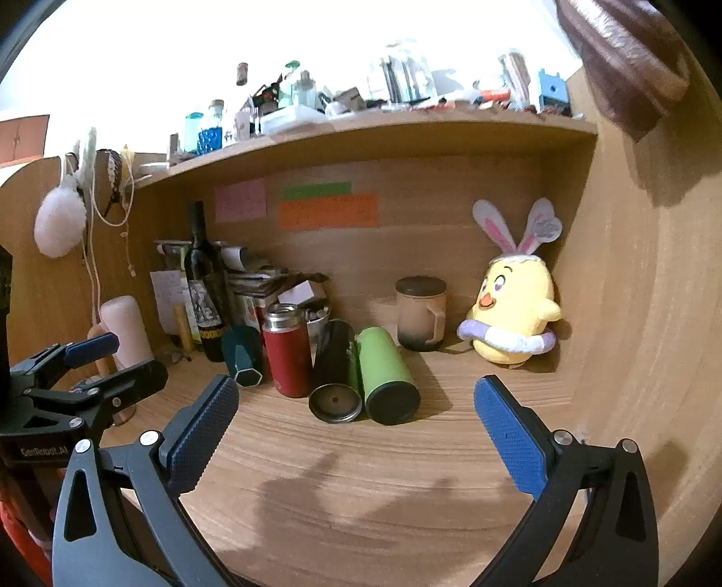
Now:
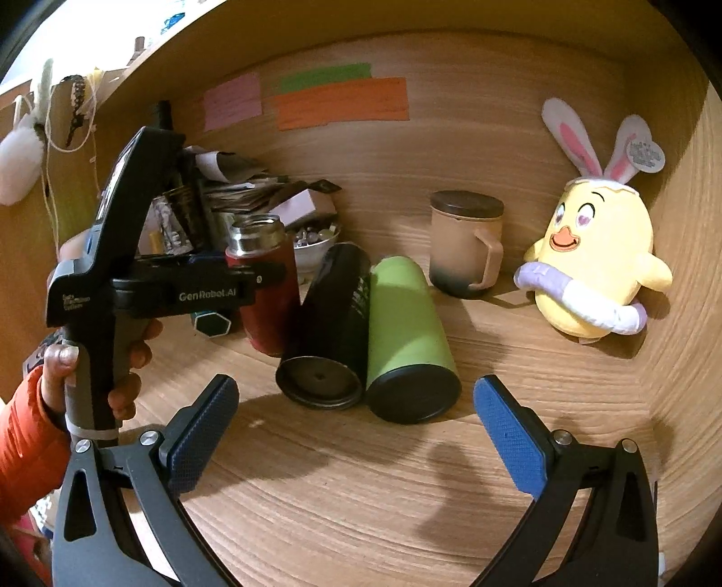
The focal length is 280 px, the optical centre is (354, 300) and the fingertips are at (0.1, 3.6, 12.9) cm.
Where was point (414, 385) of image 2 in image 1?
[396, 394]
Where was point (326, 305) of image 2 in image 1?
[334, 358]
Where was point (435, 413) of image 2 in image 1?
[409, 413]
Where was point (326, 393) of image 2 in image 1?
[340, 412]
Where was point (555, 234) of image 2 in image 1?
[481, 299]
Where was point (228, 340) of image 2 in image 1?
[260, 389]
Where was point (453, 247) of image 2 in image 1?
[413, 317]
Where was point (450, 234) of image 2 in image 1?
[410, 308]
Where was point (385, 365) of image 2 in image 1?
[377, 385]
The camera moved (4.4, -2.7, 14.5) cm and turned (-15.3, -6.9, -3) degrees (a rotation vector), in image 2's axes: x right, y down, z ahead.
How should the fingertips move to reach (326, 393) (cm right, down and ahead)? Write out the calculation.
Match in image 1: (340, 412)
Lens distortion: too large to triangulate
Estimated depth: about 21.4 cm
Right of the camera: about -2.3 cm
Down from the camera: about 7.5 cm
From the fingertips = (right, down, depth) - fingertips = (-2.3, 7.5, 21.4) - (0.1, 3.6, 12.9) = (-2.4, 3.9, 8.5) cm
Between the fingers? no
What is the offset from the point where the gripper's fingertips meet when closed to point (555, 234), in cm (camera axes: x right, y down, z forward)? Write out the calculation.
Match in image 1: (481, 299)
Lens distortion: too large to triangulate
Estimated depth: about 23.7 cm
Right of the camera: about 21.5 cm
Down from the camera: about -7.0 cm
From the fingertips = (right, down, depth) - fingertips = (21.5, -7.0, 23.7) - (0.1, 3.6, 12.9) = (21.4, -10.6, 10.8) cm
Between the fingers? no
